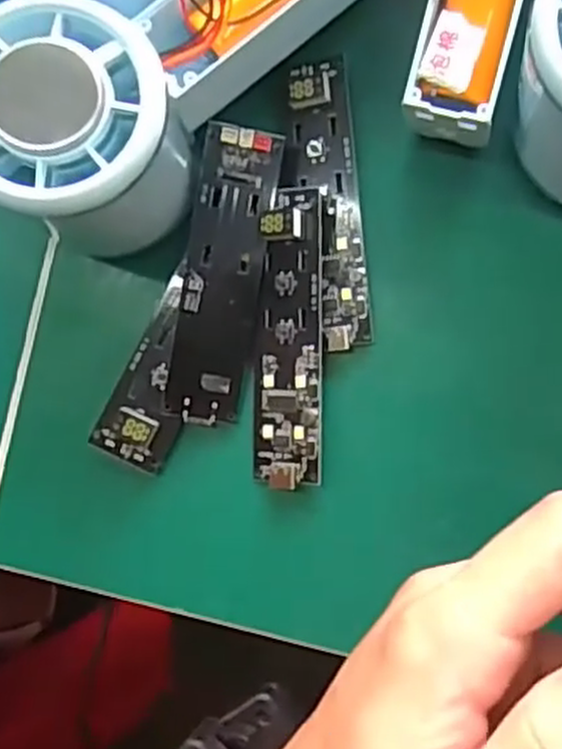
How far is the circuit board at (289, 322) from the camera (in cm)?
24.1
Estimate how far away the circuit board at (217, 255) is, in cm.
24.1
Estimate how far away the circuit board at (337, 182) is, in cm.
24.4
